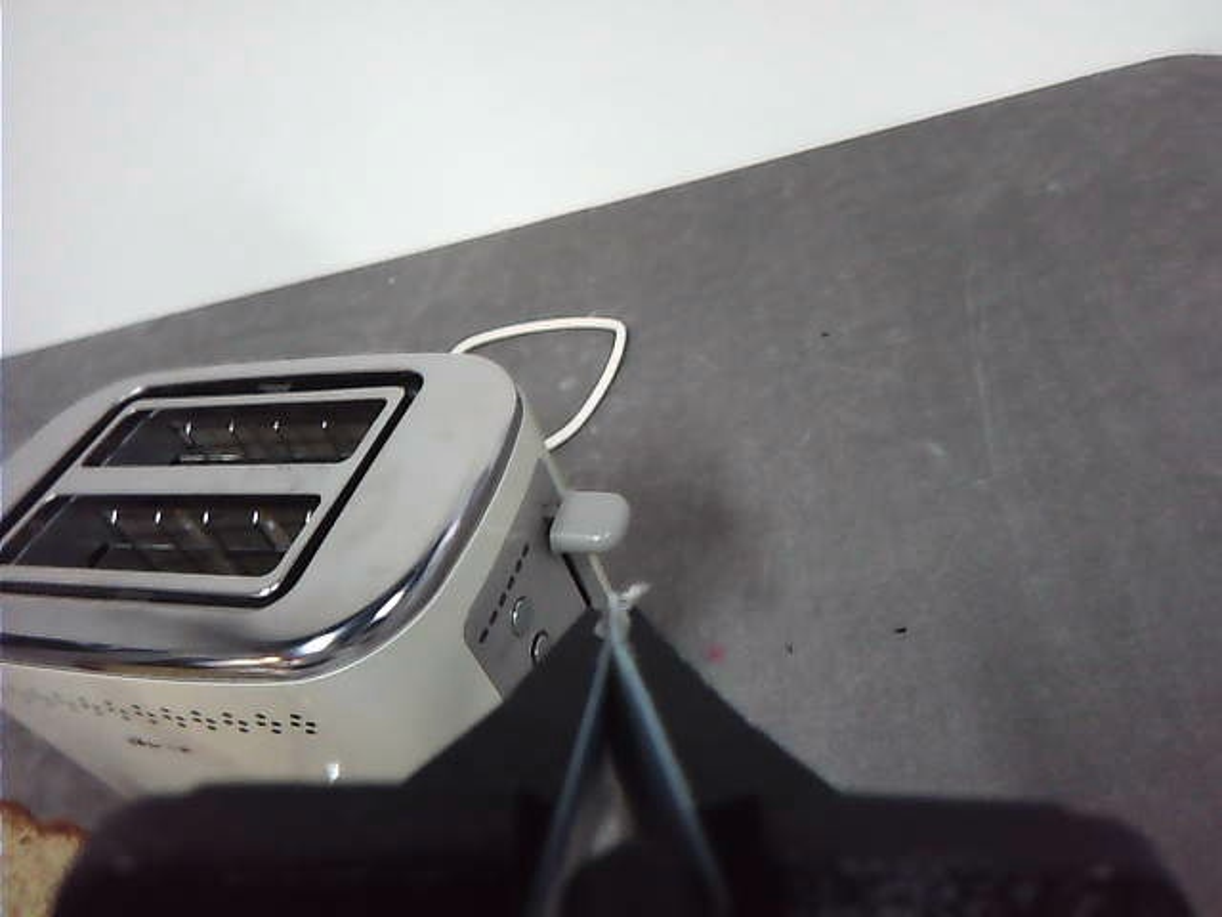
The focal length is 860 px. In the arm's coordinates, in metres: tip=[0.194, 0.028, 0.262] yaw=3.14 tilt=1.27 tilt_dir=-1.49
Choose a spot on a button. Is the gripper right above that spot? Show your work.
Button: pixel (522, 616)
Where the gripper would land: below the picture
Error right in the picture ≈ -0.072 m
Error up in the picture ≈ 0.118 m
Picture right, in the arm's axes = (cos(yaw), sin(yaw)) = (cos(3.14), sin(3.14)) = (-1.000, 0.002)
Picture up, in the arm's axes = (-sin(yaw), cos(yaw)) = (-0.002, -1.000)
Move = error right · picture right + error up · picture up = -0.072 · (-1.000, 0.002) + 0.118 · (-0.002, -1.000) = (0.072, -0.118) m
Goal = tip + move = (0.194, 0.028) + (0.072, -0.118) = (0.266, -0.090) m
Length of the move = √(0.072² + (-0.118)²) = 0.138 m
Lined up (within 0.02 m)? 0.138 ≥ 0.02, so no
